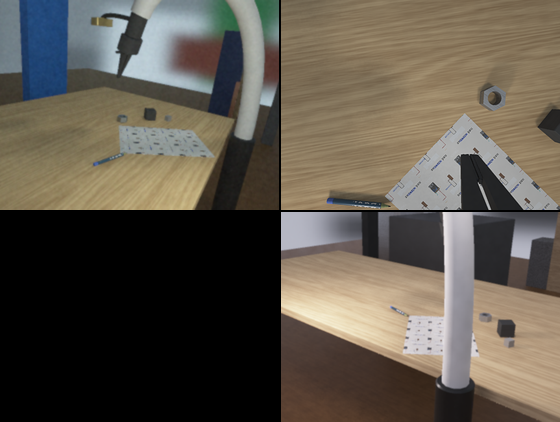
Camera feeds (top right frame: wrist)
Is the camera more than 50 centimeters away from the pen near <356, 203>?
Nope.

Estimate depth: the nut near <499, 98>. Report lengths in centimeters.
34.2 centimeters.

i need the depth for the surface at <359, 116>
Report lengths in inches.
13.6 inches.

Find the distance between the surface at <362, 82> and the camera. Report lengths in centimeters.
34.4 centimeters.

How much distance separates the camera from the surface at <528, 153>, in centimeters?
35.8 centimeters.

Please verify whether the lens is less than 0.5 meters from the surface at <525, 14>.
Yep.

